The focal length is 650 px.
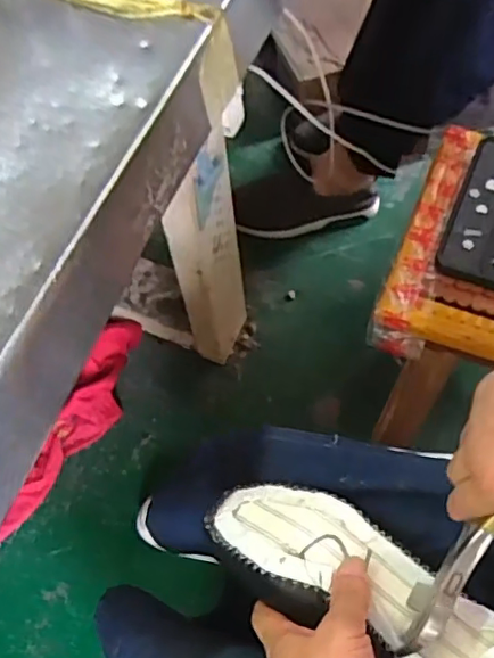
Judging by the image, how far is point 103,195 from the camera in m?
0.391

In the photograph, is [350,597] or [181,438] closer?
[350,597]

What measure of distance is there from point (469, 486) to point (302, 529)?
0.126 meters

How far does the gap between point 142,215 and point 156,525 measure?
0.275m

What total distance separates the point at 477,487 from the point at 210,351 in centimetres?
76.5

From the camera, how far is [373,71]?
40.24 inches

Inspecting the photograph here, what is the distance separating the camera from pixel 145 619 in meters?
0.522

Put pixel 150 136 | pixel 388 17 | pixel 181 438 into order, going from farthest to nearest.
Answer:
pixel 181 438
pixel 388 17
pixel 150 136

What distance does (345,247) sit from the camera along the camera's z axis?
125.7cm

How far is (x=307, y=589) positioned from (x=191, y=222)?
527mm

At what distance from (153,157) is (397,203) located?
94.9 cm

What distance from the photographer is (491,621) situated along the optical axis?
36.4 centimetres

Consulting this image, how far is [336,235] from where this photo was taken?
127.6 cm

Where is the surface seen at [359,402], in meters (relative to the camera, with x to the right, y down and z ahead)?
(0.192, 0.130, 1.094)

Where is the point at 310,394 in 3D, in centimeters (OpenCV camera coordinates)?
(11.0, 11.9, 111.4)

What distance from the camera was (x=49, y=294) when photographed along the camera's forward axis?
36.4 cm

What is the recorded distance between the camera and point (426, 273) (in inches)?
25.40

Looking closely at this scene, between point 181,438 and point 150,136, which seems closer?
point 150,136

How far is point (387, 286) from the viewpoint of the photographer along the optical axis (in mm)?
648

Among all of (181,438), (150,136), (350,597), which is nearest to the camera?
(350,597)

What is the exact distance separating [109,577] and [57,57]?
29.45 inches

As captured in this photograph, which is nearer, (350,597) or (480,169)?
(350,597)

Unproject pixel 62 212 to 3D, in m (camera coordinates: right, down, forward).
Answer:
(-0.095, -0.054, 0.385)
